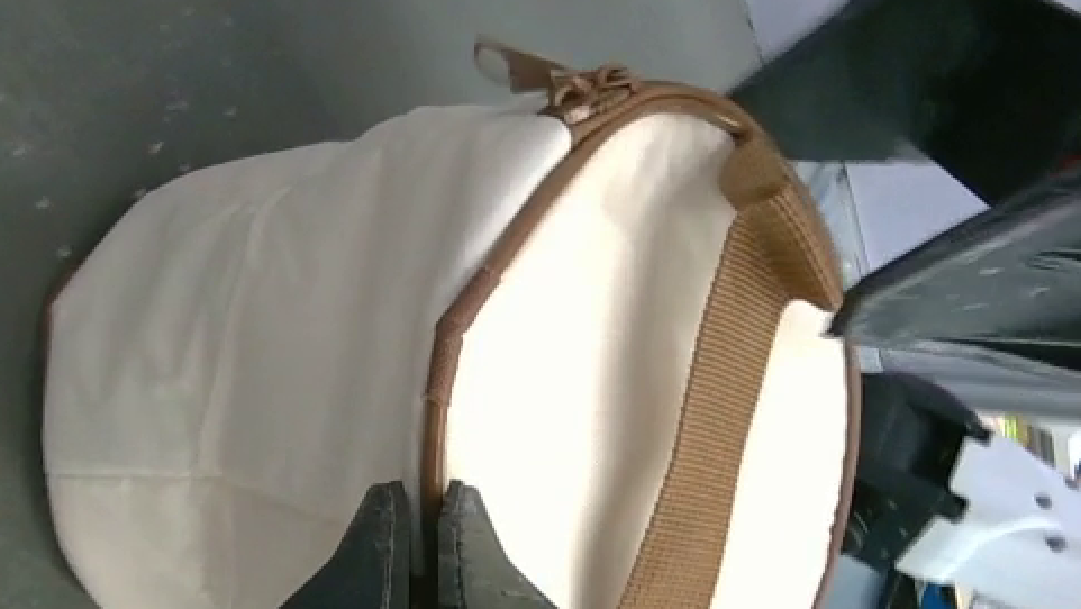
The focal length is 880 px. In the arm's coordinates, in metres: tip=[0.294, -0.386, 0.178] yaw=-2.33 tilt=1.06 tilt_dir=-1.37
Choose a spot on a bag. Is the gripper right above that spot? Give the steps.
Bag: pixel (243, 371)
Where the gripper would land: (246, 472)
Gap right in the image ≈ -0.002 m
Gap up in the image ≈ 0.021 m
Image right, in the arm's axes = (cos(yaw), sin(yaw)) = (cos(-2.33), sin(-2.33)) = (-0.688, -0.725)
Image up, in the arm's axes = (-sin(yaw), cos(yaw)) = (0.725, -0.688)
Move = gap right * image right + gap up * image up = -0.002 * (-0.688, -0.725) + 0.021 * (0.725, -0.688) = (0.017, -0.013) m
Target = tip + move = (0.294, -0.386) + (0.017, -0.013) = (0.311, -0.399) m
Length of the move = sqrt(0.017^2 + (-0.013)^2) = 0.021 m
Lined up (within 0.02 m)? 0.021 >= 0.02, so no
